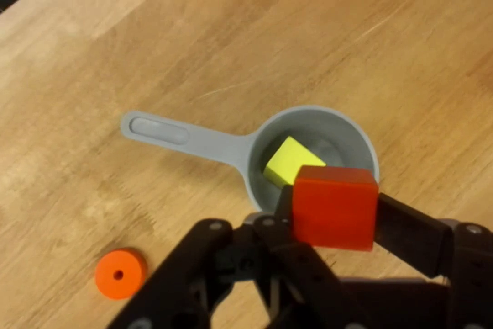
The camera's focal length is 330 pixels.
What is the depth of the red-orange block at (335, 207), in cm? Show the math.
Actual size ≈ 3.4 cm
Edge pixels: (292, 203), (376, 211)
Apparent size = √((376 - 292)² + (211 - 203)²) = 84 px
Distance from the camera = focal length × actual size / apparent size = 330 × 3.4 / 84 = 13.4 cm
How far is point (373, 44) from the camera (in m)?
0.290
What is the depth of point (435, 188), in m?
0.276
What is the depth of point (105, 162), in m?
0.272
